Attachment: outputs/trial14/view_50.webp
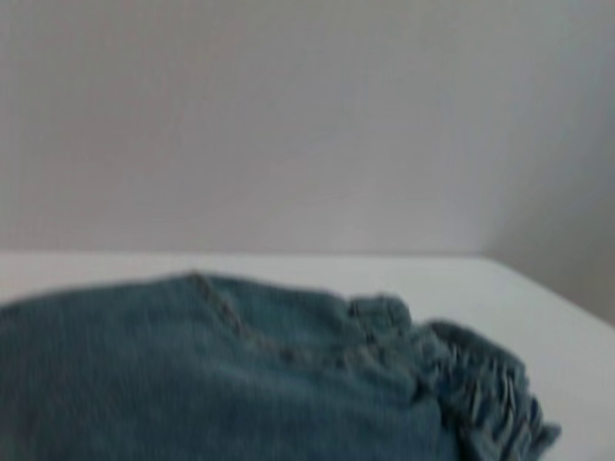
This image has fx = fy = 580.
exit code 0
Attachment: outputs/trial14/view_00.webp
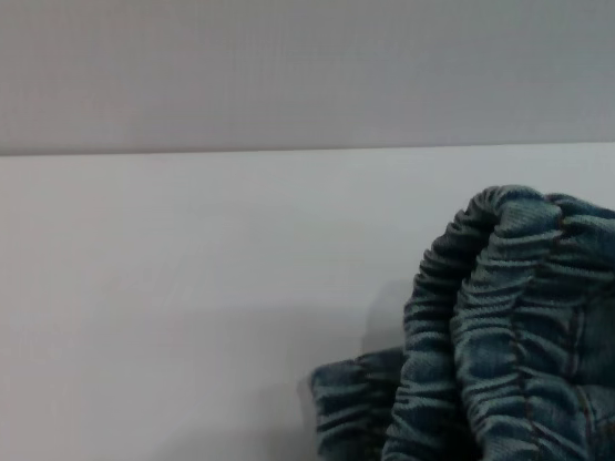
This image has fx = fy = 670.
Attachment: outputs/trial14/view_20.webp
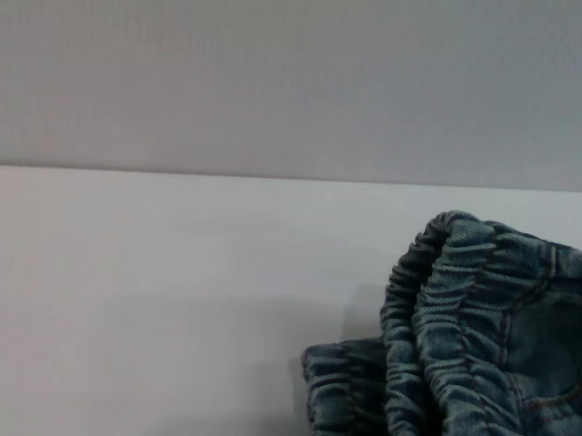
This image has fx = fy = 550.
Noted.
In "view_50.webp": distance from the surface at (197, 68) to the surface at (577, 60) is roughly forty-five centimetres
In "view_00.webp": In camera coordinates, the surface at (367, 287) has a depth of twenty-seven centimetres.
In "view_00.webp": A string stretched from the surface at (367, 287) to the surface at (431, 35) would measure twelve centimetres.
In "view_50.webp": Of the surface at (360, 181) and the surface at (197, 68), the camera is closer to the surface at (197, 68).
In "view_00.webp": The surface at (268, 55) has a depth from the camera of twenty-nine centimetres.
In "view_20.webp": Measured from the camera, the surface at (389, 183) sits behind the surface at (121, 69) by seven centimetres.
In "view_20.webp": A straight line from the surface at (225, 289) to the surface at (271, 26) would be thirteen centimetres long.
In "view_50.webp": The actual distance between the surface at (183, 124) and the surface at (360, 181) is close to nineteen centimetres.
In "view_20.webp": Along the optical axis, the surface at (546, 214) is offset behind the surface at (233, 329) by nine centimetres.
